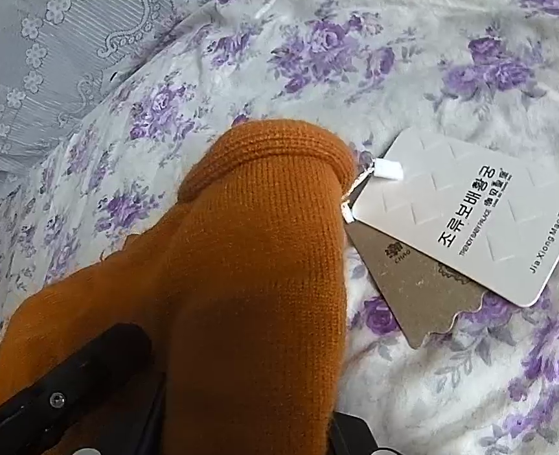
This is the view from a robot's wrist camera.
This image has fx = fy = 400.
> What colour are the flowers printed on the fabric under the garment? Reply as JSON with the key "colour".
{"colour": "purple"}
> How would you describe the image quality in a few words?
Slightly soft, but well lit
> Measure the orange knit garment at 254,361 to pixel 534,73, straight line.
about 0.150 m
> Does pixel 453,255 sit beyond the 0.061 m mark from the camera?
yes
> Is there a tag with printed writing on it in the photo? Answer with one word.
Yes
